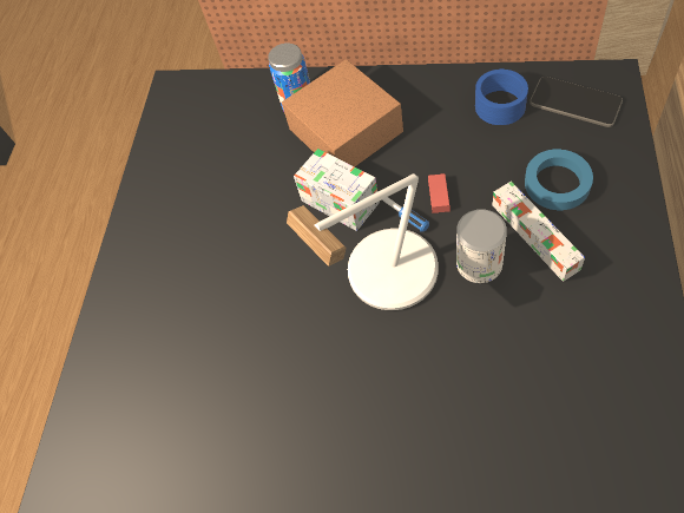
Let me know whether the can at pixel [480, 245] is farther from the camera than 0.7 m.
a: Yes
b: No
a

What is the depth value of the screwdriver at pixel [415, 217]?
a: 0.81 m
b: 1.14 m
b

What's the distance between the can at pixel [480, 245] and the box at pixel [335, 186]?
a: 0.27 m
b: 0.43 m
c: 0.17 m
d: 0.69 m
a

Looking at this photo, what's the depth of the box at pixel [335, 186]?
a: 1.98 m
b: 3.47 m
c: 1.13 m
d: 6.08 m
c

